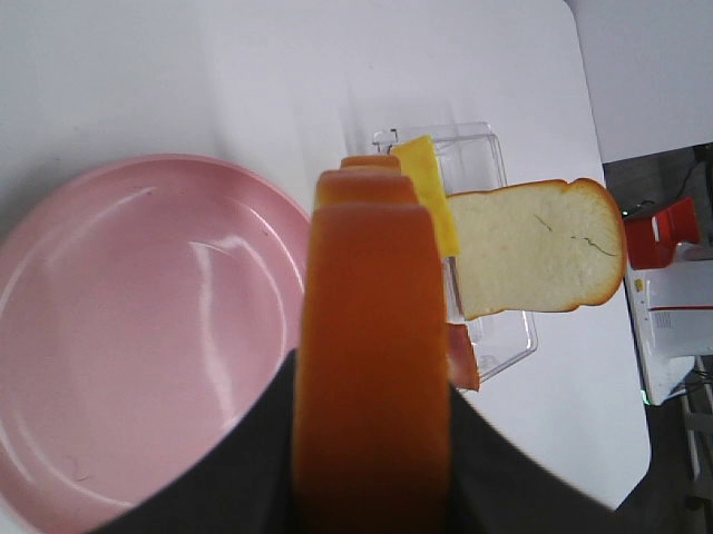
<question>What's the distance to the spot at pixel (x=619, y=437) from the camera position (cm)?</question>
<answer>65.1 cm.</answer>
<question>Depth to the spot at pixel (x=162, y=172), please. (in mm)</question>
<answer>The depth is 302 mm.</answer>
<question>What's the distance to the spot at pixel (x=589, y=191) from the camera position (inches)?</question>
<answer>It's roughly 16.0 in from the lens.</answer>
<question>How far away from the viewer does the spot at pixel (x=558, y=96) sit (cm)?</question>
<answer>The spot at pixel (x=558, y=96) sits about 63.1 cm away.</answer>
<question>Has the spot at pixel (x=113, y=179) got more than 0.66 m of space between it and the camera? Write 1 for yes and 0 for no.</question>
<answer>0</answer>
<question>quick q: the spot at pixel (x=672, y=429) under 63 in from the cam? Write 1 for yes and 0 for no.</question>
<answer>0</answer>
